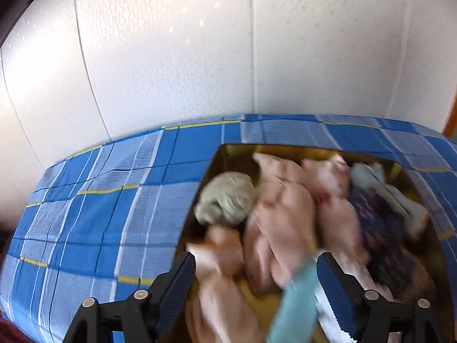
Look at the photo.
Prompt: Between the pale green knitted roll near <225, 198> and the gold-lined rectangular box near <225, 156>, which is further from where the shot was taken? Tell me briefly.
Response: The gold-lined rectangular box, by depth.

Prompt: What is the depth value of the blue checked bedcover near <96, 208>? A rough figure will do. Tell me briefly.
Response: Close to 10 inches.

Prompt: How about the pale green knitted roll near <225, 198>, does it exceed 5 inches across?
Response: no

